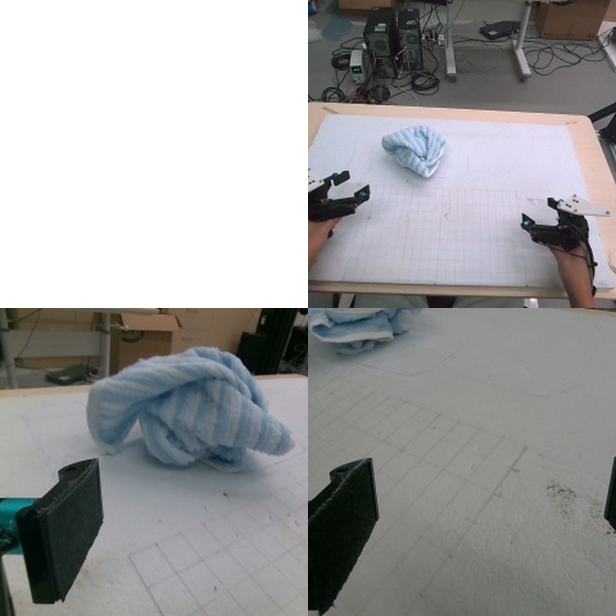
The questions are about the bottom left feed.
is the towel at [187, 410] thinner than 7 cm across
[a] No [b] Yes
[a] No
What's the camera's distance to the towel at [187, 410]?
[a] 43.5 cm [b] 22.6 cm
[b] 22.6 cm
